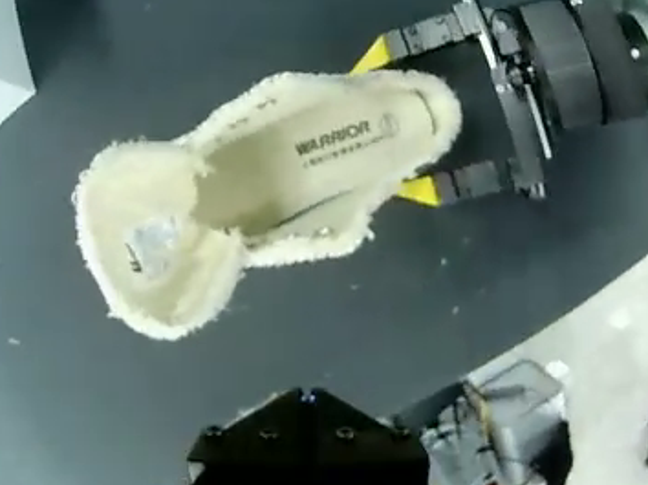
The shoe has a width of 8.8 centimeters.
